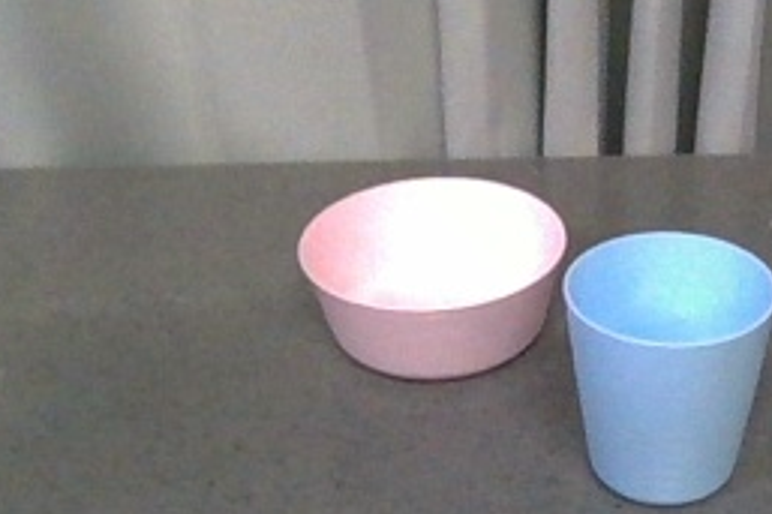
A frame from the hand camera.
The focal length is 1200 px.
line length the pink bowl located at (434, 272) to the top blue cup located at (668, 311):
0.16 meters.
the top blue cup span:
0.10 meters.
gripper opening for the top blue cup:
0.06 meters.
